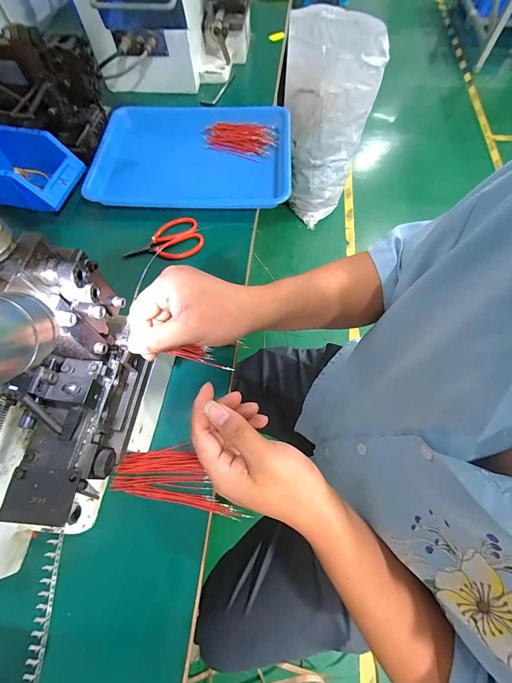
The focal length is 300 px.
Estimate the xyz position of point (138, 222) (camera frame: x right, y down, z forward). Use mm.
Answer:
(-187, -189, 482)

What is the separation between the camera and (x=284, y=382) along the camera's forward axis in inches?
22.57

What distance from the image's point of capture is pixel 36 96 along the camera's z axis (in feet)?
1.51

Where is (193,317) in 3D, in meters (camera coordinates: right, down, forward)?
(-0.051, -0.020, 0.250)

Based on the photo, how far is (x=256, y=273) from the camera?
4.351ft

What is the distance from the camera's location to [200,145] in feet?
1.78

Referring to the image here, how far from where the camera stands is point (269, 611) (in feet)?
1.48

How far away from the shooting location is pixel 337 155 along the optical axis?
1189 millimetres

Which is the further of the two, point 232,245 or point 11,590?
point 232,245

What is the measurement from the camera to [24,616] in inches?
10.80

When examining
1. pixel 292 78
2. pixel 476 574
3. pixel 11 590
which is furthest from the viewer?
pixel 292 78

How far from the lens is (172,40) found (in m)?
0.53

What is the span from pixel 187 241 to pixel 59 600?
0.43 meters

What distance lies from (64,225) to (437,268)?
515 mm

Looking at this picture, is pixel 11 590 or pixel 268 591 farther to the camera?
pixel 268 591

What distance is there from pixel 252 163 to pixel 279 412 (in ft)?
1.45

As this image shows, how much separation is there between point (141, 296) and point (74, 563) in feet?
0.87

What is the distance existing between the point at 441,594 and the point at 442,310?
0.21 meters

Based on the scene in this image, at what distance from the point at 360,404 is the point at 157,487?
0.24 meters

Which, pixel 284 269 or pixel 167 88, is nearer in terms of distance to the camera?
pixel 167 88

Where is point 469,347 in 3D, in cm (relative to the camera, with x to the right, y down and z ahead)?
(15.6, 0.5, 22.1)

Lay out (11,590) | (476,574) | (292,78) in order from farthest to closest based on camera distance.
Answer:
1. (292,78)
2. (11,590)
3. (476,574)

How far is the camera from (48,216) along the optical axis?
47.6 centimetres
